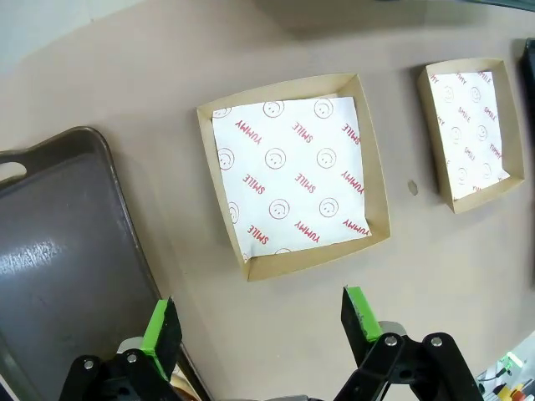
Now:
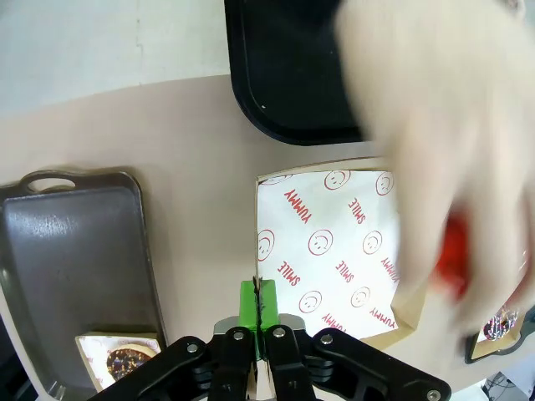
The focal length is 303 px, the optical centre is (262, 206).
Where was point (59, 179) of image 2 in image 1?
[6, 166]
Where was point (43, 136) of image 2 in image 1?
out of view
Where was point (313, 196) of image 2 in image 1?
moved
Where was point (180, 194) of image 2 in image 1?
[168, 143]
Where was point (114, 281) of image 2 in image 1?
[102, 290]
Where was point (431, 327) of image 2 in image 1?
[504, 258]
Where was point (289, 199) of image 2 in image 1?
moved
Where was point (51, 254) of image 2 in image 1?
[17, 273]
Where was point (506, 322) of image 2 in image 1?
out of view
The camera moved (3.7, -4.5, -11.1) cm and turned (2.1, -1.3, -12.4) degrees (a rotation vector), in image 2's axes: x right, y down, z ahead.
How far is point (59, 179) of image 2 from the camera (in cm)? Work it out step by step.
In image 1: (6, 166)
Lens distortion: too large to triangulate
Depth ~ 32.8 cm
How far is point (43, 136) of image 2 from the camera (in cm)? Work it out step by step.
In image 1: out of view, so can't triangulate
Depth ~ 33.4 cm
